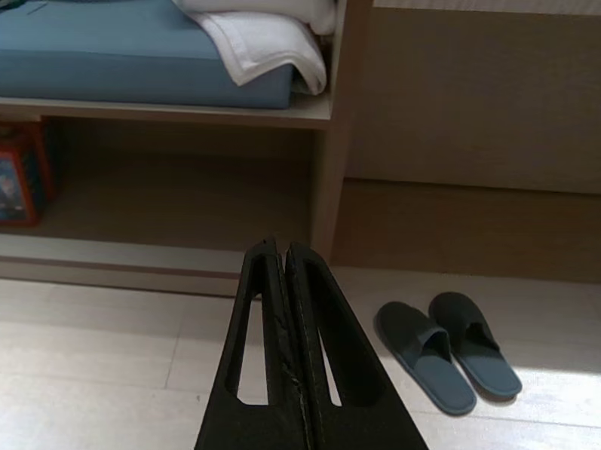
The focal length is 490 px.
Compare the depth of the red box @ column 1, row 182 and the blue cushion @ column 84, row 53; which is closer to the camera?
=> It's the blue cushion.
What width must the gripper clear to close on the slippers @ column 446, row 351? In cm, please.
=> That'd be about 10.2 centimeters.
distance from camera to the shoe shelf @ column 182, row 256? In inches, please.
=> I'd say 42.2 inches.
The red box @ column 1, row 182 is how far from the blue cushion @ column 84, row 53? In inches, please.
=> They're about 16.6 inches apart.
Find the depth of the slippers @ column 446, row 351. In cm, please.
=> The depth is 94.0 centimeters.
